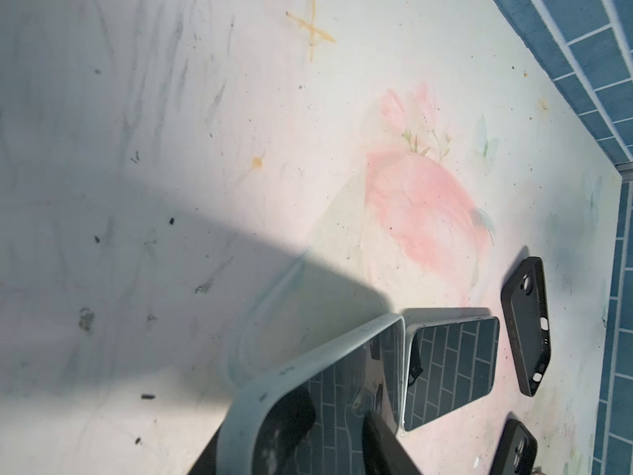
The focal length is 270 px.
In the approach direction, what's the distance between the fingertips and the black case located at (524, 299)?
The forward distance from the fingertips along the gripper's pointing direction to the black case located at (524, 299) is 20 cm.
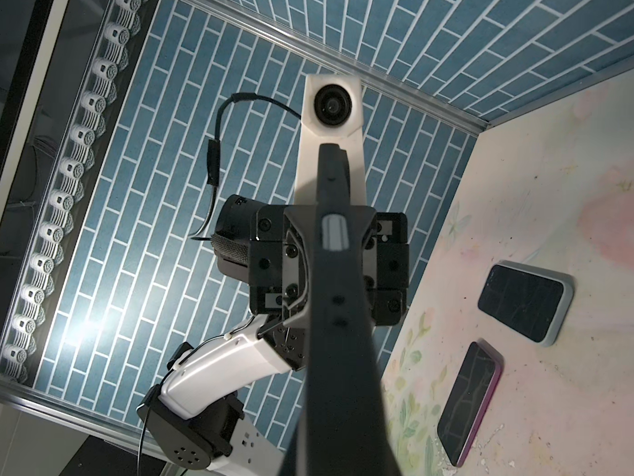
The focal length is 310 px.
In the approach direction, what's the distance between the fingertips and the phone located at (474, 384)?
The forward distance from the fingertips along the gripper's pointing direction to the phone located at (474, 384) is 23 cm.
